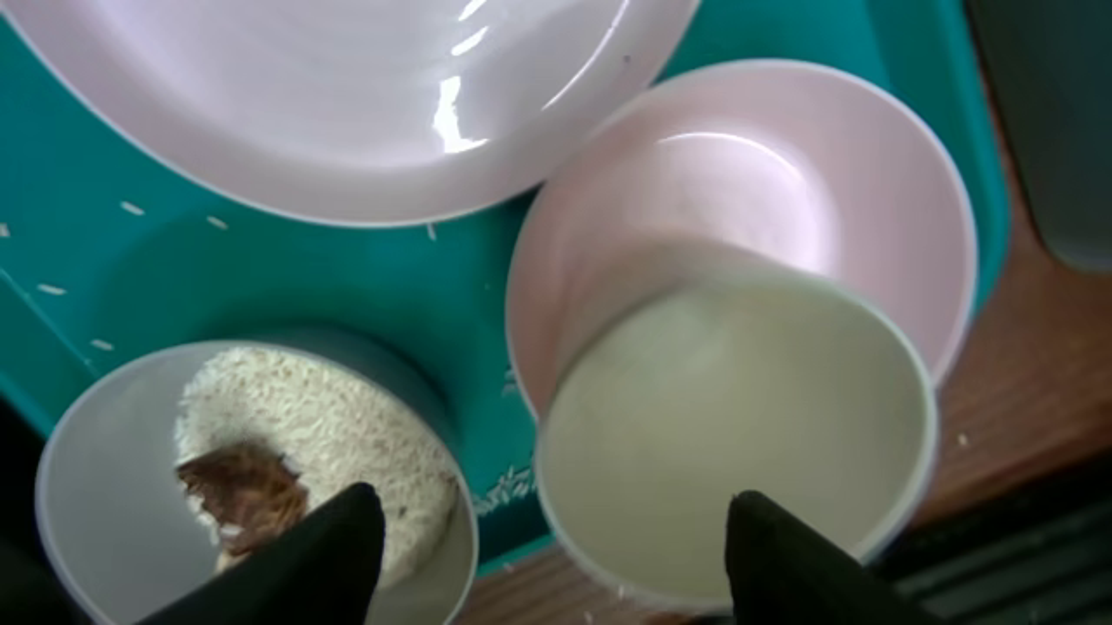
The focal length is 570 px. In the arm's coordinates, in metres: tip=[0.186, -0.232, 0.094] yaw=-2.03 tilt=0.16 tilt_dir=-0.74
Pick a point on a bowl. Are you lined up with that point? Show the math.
Bowl: pixel (129, 546)
Spot straight below the gripper: (544, 382)
Offset right in the image ≈ -0.128 m
Offset up in the image ≈ -0.060 m
Image right, in the arm's axes = (cos(yaw), sin(yaw)) = (cos(-2.03), sin(-2.03)) = (-0.443, -0.896)
Image up, in the arm's axes = (-sin(yaw), cos(yaw)) = (0.896, -0.443)
Move = offset right * image right + offset up * image up = -0.128 * (-0.443, -0.896) + (-0.060) * (0.896, -0.443) = (0.003, 0.141) m
New position = tip + move = (0.186, -0.232) + (0.003, 0.141) = (0.189, -0.091) m
Length of the move = sqrt(0.003^2 + 0.141^2) = 0.141 m
Lined up (within 0.02 m)? 0.141 >= 0.02, so no
